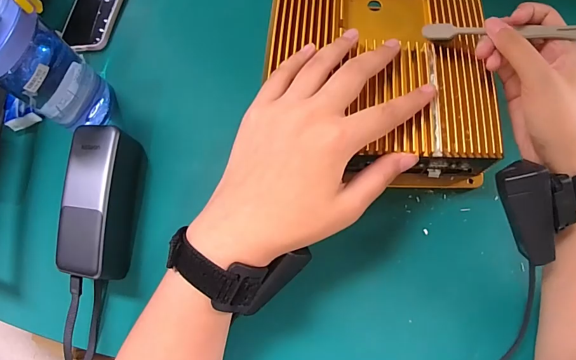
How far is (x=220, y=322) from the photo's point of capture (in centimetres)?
24.7

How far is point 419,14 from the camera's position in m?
0.288

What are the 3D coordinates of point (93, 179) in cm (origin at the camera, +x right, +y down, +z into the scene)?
(-16.5, 0.1, 30.2)

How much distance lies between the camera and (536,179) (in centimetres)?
20.5

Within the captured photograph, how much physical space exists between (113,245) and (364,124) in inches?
8.97

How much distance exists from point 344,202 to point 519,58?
0.153 m

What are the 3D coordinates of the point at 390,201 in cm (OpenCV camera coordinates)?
(8.5, 1.8, 32.0)

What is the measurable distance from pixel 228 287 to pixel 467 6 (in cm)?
28.3

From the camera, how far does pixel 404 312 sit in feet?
0.971

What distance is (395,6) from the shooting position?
0.967ft

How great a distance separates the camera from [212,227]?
0.779 ft

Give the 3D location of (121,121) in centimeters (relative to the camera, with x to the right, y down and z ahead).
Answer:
(-17.1, -5.7, 37.0)

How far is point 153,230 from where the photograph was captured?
1.115 feet

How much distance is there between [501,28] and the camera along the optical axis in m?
0.230

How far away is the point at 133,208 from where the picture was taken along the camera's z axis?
344 millimetres
